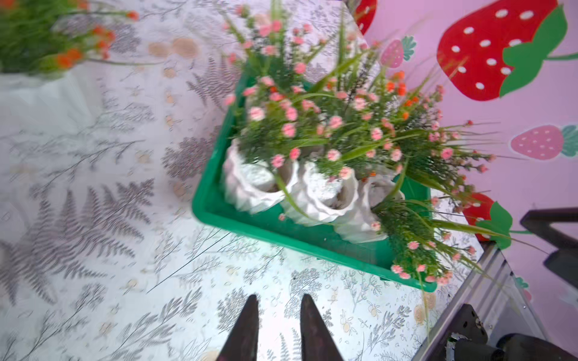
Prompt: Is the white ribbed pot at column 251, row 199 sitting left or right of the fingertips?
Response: left

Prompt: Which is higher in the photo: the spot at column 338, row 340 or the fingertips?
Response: the fingertips

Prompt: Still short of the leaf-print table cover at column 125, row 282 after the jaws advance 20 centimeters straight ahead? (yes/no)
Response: no

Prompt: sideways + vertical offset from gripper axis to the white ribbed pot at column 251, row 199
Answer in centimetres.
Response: left: 3.6 centimeters, then down: 3.0 centimeters

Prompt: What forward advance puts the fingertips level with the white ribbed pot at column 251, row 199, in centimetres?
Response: 13.7 centimeters

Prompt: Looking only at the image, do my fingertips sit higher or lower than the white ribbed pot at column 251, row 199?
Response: lower

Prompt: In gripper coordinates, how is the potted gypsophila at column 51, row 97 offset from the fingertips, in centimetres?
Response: left: 22.6 centimeters, then up: 7.2 centimeters, then forward: 15.1 centimeters

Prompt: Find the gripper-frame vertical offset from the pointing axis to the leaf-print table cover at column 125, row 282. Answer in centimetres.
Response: down: 9.9 centimeters

